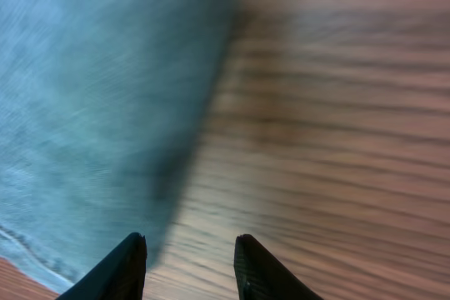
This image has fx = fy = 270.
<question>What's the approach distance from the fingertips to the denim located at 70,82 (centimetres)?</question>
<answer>6.1</answer>
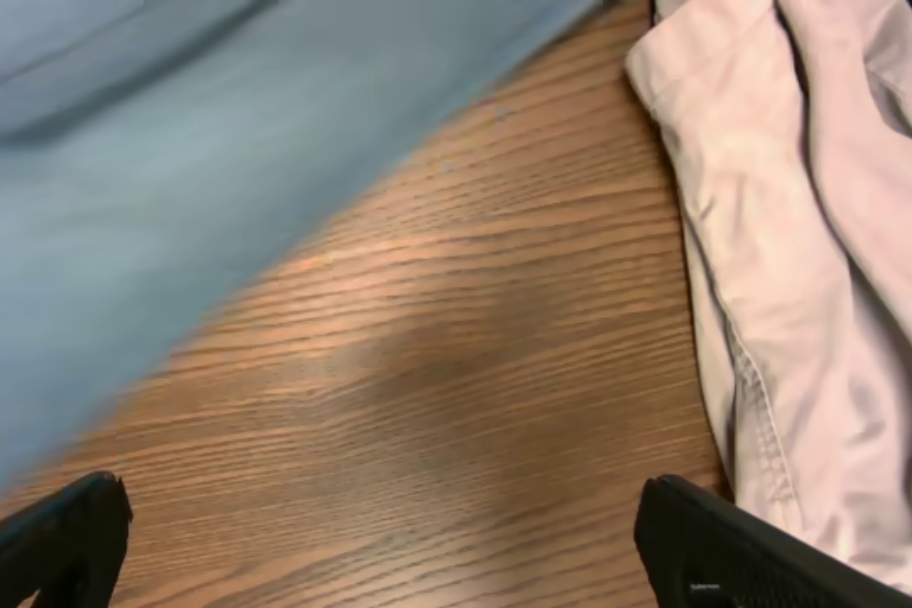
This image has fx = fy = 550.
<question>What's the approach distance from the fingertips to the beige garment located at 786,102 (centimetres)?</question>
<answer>18.8</answer>
